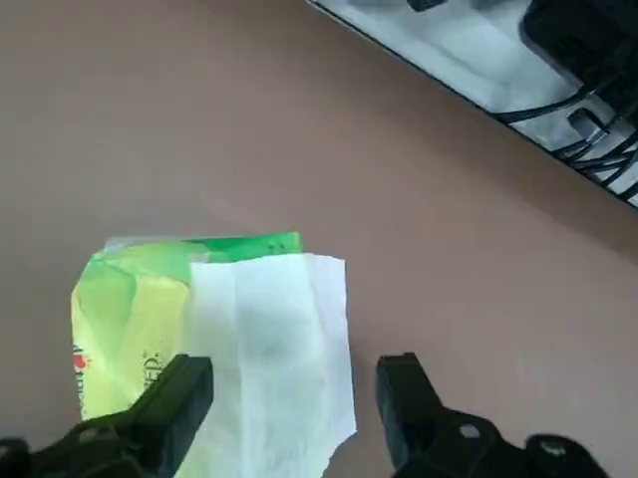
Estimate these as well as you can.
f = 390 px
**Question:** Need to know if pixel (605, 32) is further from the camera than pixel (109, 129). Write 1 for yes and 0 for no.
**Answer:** 1

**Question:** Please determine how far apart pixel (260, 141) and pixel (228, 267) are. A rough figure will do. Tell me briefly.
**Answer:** Just about 10 cm.

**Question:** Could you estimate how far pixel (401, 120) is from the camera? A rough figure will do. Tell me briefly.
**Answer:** Close to 27 cm.

